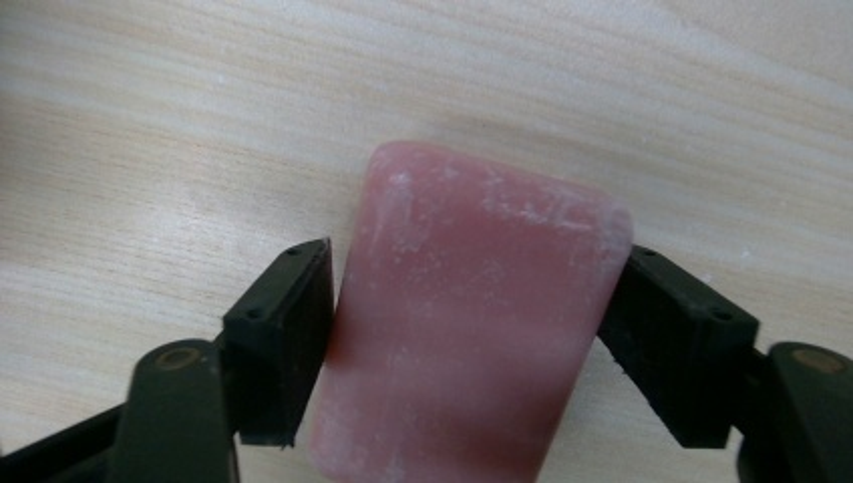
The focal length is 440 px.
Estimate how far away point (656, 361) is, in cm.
7.4
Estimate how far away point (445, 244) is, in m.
0.08
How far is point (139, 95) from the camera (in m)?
0.11
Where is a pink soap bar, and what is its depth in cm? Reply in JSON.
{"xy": [489, 250], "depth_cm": 8.1}
